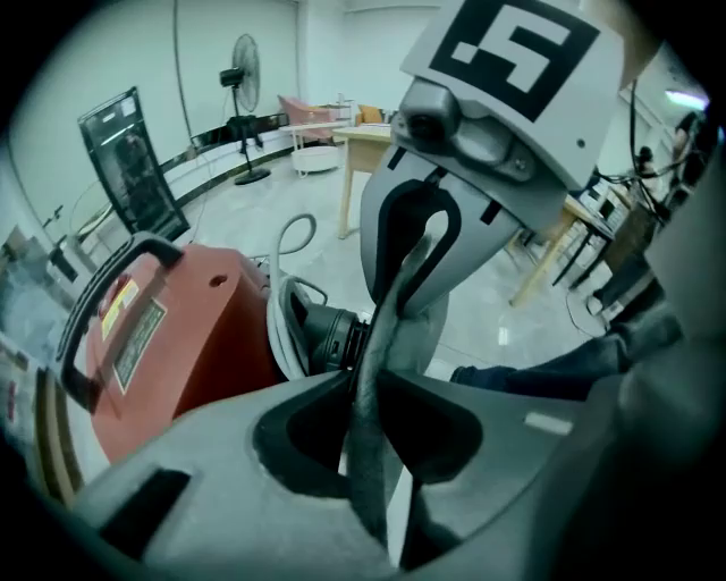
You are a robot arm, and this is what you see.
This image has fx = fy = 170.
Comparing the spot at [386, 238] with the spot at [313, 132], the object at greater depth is the spot at [313, 132].
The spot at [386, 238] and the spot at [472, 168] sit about 3 inches from each other.
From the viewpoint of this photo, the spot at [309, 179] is 54 inches away.
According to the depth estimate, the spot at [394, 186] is 4 inches from the camera.
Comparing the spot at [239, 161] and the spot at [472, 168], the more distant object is the spot at [239, 161].
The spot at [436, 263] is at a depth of 4 inches.
